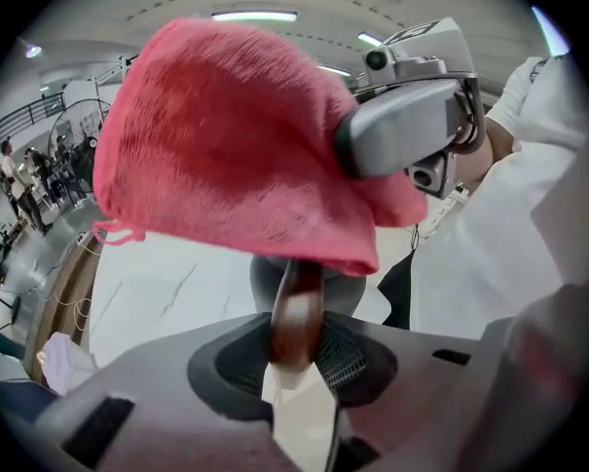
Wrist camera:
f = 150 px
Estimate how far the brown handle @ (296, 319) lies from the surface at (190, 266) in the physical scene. approx. 35.4 centimeters
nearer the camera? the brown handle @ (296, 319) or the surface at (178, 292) the brown handle @ (296, 319)
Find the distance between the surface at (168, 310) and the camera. approx. 22.7 centimeters
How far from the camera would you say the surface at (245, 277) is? approx. 31.4 centimeters
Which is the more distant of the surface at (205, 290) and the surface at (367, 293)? the surface at (367, 293)
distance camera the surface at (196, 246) approx. 35.0 centimeters
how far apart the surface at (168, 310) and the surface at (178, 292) approx. 4.6 centimeters
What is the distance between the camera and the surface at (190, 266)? approx. 30.7 centimeters
